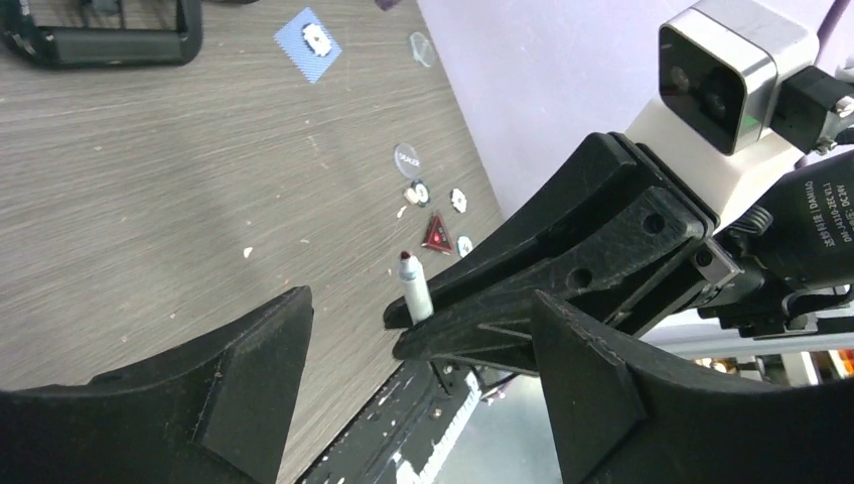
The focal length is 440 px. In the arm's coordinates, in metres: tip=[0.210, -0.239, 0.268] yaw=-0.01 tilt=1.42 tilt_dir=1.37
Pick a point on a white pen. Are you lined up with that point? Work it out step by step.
White pen: pixel (410, 271)
Where the gripper would land if lowered vertically: (132, 374)
Error right in the image ≈ -0.001 m
Error up in the image ≈ 0.009 m
Image right, in the arm's axes = (cos(yaw), sin(yaw)) = (cos(-0.01), sin(-0.01)) = (1.000, -0.010)
Image up, in the arm's axes = (-sin(yaw), cos(yaw)) = (0.010, 1.000)
Move = error right × image right + error up × image up = -0.001 × (1.000, -0.010) + 0.009 × (0.010, 1.000) = (-0.001, 0.009) m
Goal = tip + move = (0.210, -0.239) + (-0.001, 0.009) = (0.209, -0.230) m
Distance to move = √((-0.001)² + 0.009²) = 0.009 m
Lined up (within 0.02 m)? 0.009 < 0.02, so yes
